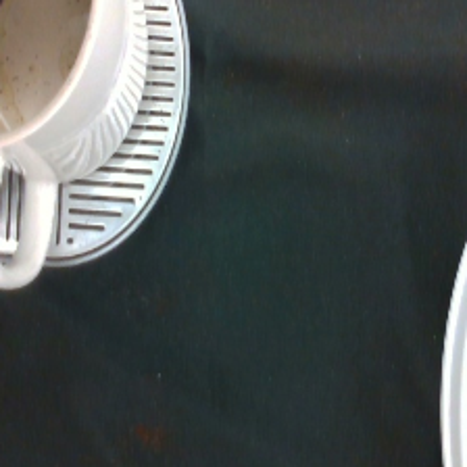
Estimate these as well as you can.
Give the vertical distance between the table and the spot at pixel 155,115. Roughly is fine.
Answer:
2 cm
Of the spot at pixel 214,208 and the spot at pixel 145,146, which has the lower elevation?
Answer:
the spot at pixel 214,208
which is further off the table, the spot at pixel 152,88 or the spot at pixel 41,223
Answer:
the spot at pixel 41,223
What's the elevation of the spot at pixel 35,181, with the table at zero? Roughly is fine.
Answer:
5 cm
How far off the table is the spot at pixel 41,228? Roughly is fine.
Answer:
5 cm
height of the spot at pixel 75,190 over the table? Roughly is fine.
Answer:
2 cm
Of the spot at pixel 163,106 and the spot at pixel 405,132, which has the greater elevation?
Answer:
the spot at pixel 163,106
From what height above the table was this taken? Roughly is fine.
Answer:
32 cm
